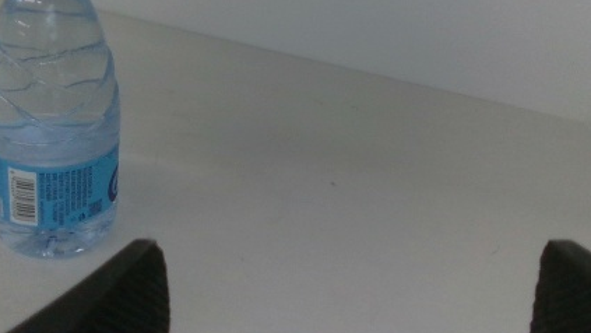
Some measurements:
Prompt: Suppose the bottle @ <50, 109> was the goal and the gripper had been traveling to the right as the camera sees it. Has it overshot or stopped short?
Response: Overshot.

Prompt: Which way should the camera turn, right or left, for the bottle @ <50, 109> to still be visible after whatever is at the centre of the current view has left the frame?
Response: Left.

